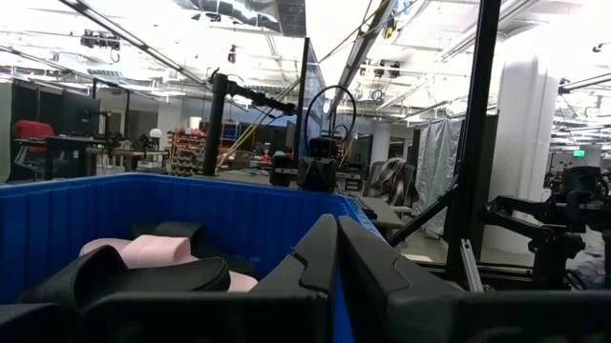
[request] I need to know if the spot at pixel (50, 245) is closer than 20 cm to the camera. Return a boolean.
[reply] false
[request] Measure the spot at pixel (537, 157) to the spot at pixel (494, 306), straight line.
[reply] Straight line: 414.9 cm.
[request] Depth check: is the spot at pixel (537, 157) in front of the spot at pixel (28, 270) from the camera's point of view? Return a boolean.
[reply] false
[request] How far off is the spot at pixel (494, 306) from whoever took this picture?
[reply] I'd say 3.5 cm.
